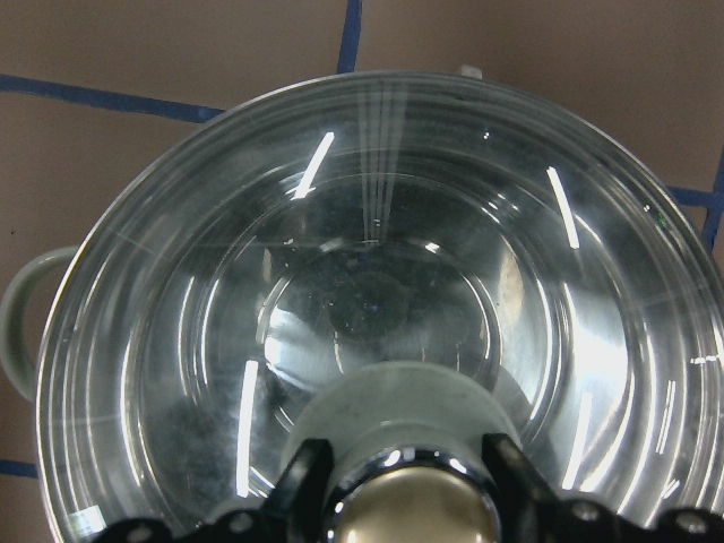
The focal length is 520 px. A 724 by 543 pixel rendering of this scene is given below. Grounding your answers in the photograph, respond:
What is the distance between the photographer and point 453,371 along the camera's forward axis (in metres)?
0.169

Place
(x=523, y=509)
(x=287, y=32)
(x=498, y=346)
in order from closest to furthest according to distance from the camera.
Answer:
(x=523, y=509)
(x=498, y=346)
(x=287, y=32)

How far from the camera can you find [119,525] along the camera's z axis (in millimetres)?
106

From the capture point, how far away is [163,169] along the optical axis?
18.2 centimetres

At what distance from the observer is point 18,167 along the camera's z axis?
0.312 meters

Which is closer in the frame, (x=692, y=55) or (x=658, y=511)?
(x=658, y=511)

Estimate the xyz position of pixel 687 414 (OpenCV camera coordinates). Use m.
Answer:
(0.125, 0.058, 0.204)

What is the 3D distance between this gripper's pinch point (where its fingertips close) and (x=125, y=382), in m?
0.118

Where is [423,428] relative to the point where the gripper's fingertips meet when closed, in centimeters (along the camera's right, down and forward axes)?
(0.5, -1.5, -1.2)

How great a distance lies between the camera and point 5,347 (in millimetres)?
197

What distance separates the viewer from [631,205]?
192 millimetres

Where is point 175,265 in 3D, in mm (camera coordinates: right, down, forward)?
(-78, -1, 211)

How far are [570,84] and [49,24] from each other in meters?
0.309

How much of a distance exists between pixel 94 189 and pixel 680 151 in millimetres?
359

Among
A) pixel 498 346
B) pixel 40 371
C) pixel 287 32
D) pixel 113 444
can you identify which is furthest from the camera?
pixel 287 32

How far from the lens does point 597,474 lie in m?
0.233

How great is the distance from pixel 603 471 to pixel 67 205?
1.066 feet

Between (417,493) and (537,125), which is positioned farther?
(537,125)

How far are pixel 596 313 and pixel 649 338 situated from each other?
0.027 meters

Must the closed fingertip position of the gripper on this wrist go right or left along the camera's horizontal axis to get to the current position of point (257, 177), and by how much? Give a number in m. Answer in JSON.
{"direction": "left", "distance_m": 0.054}

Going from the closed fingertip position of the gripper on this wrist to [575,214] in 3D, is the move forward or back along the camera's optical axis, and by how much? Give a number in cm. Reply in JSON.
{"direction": "forward", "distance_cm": 4.7}

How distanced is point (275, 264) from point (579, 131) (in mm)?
159

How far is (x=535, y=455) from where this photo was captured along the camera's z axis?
0.909 feet

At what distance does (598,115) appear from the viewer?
31.7cm

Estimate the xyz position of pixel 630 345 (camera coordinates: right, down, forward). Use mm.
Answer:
(109, 32, 217)

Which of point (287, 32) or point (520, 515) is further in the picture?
point (287, 32)

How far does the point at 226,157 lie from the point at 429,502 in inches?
5.22
